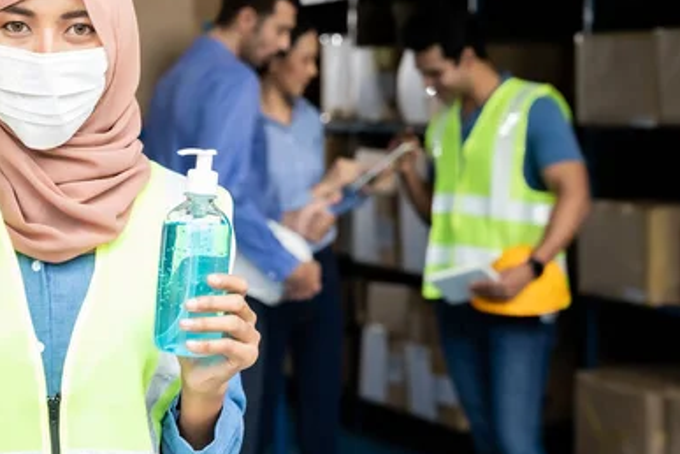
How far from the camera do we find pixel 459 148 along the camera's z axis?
12.6 feet

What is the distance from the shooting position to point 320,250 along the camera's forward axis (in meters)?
3.99

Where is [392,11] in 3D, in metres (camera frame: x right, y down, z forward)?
(0.23, -0.95, 6.16)

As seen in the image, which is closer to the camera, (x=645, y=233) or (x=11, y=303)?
(x=11, y=303)

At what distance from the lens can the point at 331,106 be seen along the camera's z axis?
6.16 m

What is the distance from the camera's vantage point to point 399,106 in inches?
223

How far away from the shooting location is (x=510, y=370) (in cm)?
353

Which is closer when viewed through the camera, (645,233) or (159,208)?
(159,208)

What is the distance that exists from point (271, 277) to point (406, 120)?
2.28m

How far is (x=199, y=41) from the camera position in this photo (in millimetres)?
3414

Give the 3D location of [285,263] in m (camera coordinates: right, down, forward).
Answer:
(-0.13, 0.09, 3.43)

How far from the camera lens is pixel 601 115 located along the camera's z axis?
4.75 meters

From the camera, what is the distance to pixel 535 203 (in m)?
3.68

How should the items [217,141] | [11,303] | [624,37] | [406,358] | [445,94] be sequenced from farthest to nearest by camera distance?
[406,358] > [624,37] > [445,94] > [217,141] > [11,303]

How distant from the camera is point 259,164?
3.52 metres

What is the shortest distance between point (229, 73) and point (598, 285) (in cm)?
194

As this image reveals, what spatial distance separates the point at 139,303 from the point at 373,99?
446 cm

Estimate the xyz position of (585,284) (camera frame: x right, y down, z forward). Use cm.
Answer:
(84, 19, 484)

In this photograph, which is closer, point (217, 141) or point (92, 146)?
point (92, 146)

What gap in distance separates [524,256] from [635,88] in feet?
3.88

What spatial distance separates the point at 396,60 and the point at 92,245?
4418mm

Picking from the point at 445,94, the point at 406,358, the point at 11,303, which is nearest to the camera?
the point at 11,303

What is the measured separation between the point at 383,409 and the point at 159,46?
317 cm
